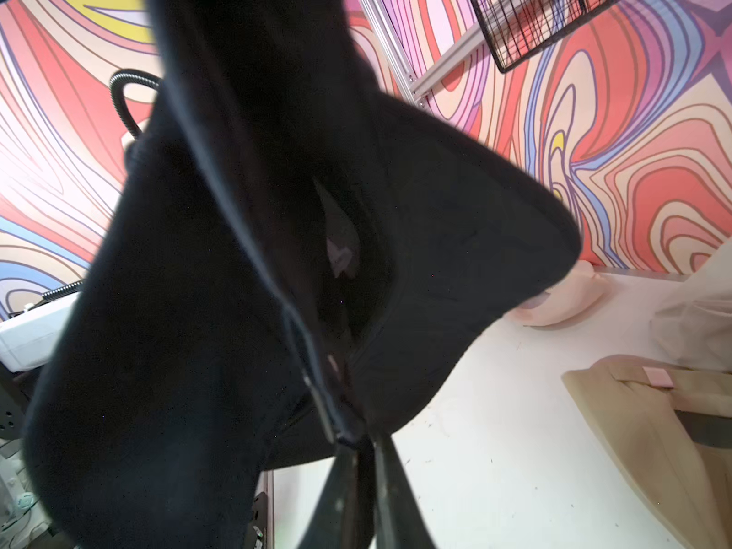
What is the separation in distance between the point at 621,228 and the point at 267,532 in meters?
0.764

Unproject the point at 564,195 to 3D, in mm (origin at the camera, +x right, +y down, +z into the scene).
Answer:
(389, -144, 595)

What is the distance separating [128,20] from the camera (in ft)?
1.974

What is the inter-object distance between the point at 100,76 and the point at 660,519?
0.982m

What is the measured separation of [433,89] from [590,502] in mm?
775

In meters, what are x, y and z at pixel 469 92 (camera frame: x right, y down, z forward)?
(0.225, -0.369, 0.663)

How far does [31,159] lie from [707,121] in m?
1.068

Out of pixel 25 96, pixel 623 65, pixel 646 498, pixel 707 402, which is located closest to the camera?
pixel 646 498

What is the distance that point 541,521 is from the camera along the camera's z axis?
31.3cm

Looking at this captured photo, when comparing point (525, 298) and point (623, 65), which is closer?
point (525, 298)

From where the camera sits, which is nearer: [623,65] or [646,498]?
[646,498]

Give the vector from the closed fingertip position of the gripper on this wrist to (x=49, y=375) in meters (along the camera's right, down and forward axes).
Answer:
(-0.084, -0.026, -0.015)

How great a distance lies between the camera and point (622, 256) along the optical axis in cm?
55.1

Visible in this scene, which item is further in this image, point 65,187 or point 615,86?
point 65,187

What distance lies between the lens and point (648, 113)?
418mm

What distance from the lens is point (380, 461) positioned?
0.078m

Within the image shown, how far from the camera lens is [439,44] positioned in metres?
0.650

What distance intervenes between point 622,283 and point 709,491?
0.367 metres

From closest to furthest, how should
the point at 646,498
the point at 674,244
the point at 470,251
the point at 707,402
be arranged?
the point at 470,251 → the point at 646,498 → the point at 707,402 → the point at 674,244

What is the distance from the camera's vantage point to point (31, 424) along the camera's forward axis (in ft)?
0.269

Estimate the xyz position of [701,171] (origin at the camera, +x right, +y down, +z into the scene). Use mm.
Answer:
(444, -127, 400)

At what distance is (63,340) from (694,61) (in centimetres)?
59.6

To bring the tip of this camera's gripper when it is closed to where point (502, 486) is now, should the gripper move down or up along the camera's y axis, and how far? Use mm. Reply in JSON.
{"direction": "down", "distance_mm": 183}

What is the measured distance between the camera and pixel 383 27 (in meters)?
0.733

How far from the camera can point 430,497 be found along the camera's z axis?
1.309ft

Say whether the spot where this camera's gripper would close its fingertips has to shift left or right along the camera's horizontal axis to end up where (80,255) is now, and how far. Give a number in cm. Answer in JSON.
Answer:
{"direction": "left", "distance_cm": 57.7}

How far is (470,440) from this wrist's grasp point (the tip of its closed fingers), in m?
0.403
